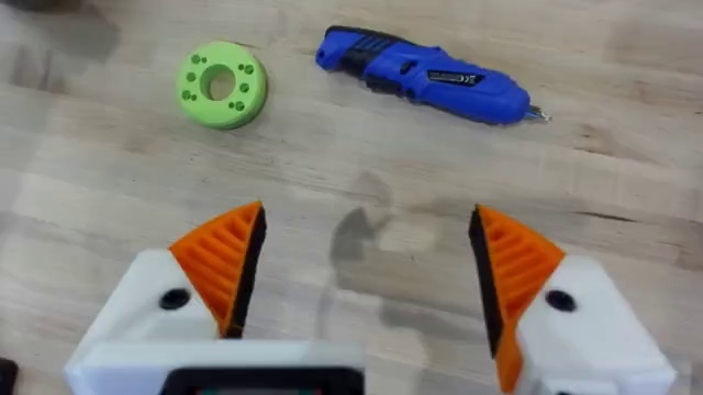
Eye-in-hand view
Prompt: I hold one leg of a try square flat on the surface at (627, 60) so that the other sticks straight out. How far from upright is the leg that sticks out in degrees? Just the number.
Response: 0

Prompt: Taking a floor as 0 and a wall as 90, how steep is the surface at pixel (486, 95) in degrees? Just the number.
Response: 15

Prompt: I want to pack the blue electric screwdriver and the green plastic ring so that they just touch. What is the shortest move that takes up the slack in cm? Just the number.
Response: 5.5

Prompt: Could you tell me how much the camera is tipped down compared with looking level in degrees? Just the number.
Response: 83

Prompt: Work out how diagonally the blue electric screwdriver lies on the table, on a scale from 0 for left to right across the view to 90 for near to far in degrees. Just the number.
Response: 22

